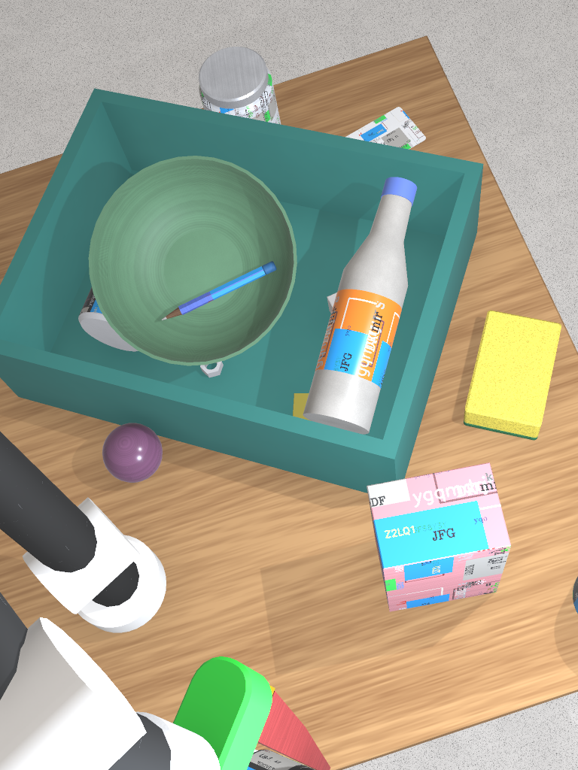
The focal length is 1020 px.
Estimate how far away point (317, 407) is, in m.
0.872
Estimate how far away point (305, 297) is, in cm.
104.0
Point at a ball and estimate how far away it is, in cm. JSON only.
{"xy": [132, 453], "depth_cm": 93.9}
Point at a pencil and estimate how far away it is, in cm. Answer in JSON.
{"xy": [223, 290], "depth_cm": 96.3}
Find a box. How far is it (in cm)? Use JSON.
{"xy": [439, 536], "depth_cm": 76.1}
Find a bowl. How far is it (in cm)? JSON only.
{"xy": [189, 256], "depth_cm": 99.5}
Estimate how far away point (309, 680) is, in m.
0.892
